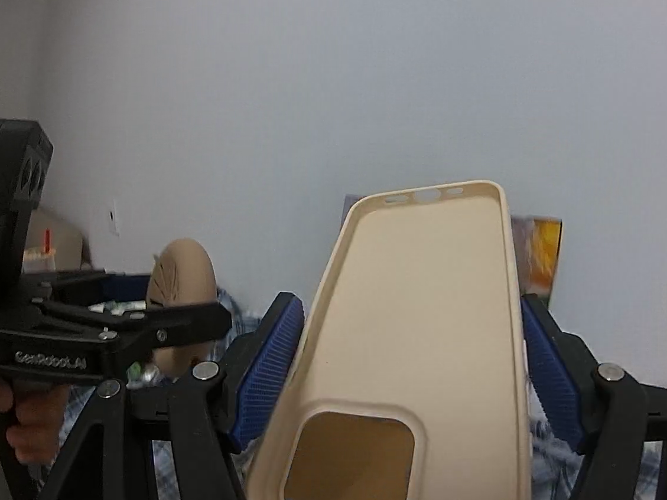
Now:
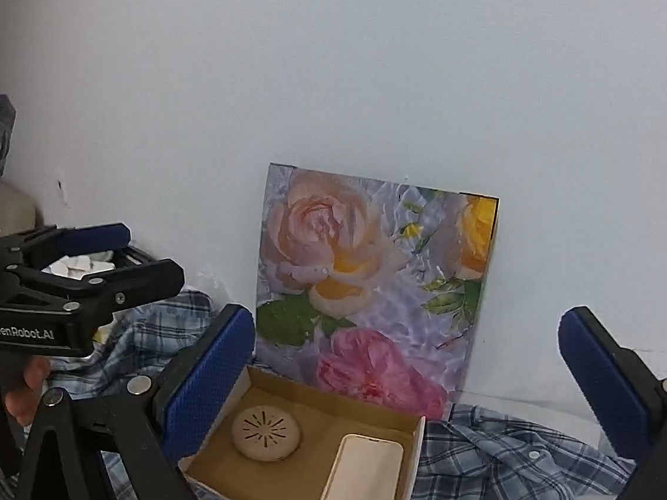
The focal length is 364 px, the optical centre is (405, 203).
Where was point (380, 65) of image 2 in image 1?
[447, 101]
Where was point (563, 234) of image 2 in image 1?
[619, 250]
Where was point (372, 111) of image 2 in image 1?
[442, 144]
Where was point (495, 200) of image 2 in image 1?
[559, 223]
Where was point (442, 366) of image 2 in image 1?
hidden
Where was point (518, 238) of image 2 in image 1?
[579, 256]
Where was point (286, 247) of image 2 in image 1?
hidden
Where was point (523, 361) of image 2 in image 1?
hidden
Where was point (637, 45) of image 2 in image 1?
out of view
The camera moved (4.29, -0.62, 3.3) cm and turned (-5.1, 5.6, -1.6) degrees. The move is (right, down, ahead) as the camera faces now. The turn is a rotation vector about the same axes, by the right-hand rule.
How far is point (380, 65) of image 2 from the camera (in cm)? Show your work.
Same point in image 1: (447, 101)
Lens distortion: too large to triangulate
Depth by eye: about 39.3 cm
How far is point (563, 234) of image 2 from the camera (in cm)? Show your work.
Same point in image 1: (619, 250)
Lens distortion: too large to triangulate
Depth by eye: about 38.2 cm
